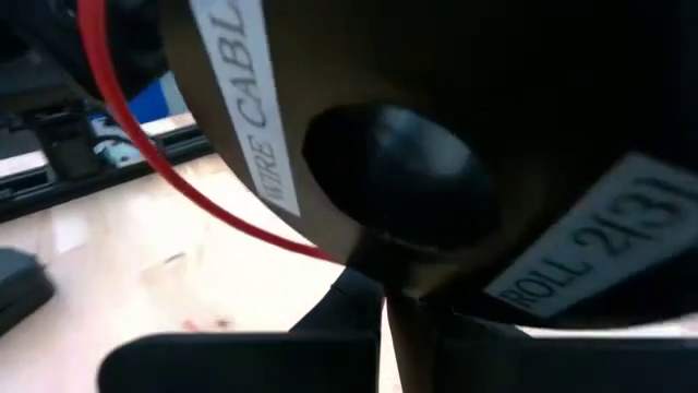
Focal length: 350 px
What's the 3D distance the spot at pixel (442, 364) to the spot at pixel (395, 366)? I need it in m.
0.183 m.

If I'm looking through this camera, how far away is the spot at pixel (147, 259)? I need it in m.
0.313 m.

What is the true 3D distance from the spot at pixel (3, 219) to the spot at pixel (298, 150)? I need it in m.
0.472 m.

